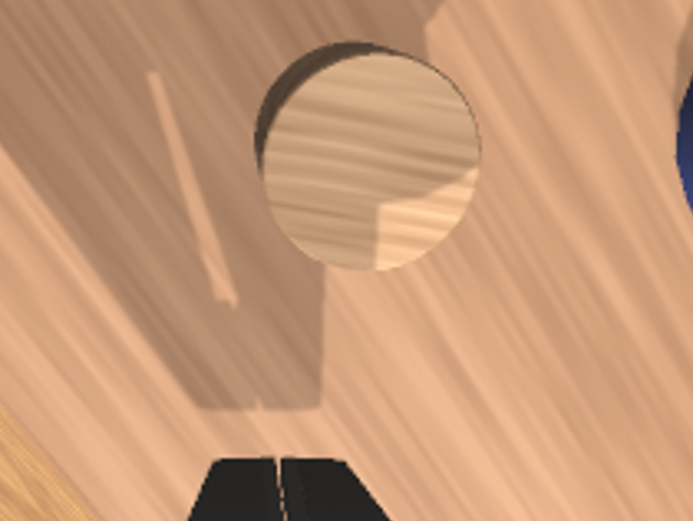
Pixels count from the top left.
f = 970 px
The cylinder at (x=364, y=156) closer than 5 cm to the lens? Return a boolean. -> False
Give the depth of pixel (x=70, y=331) relative to the camera. (in cm) Use a full sentence. -> From where the picture was taken, pixel (x=70, y=331) is about 14.5 cm away.
Looking at this photo, what's the depth of pixel (x=216, y=407)? (in cm) Tell me briefly. -> The image puts pixel (x=216, y=407) at a depth of 15.2 cm.
please estimate depth for pixel (x=239, y=443)
(in cm) Tell me briefly. -> Measured from the camera, pixel (x=239, y=443) is 15.4 cm away.
If I'm looking through this camera, how far away is pixel (x=348, y=318)? (in cm) Use a full sentence. -> The distance between the camera and pixel (x=348, y=318) comes out to 15.1 cm.
What is the direct line distance between the cylinder at (x=364, y=156) and pixel (x=348, y=318)? (in cm) Use a full sentence. -> The vector from the cylinder at (x=364, y=156) to pixel (x=348, y=318) has a length of 3.6 cm.
Has pixel (x=483, y=281) got more than 6.7 cm of space between it and the camera? Return a boolean. -> True
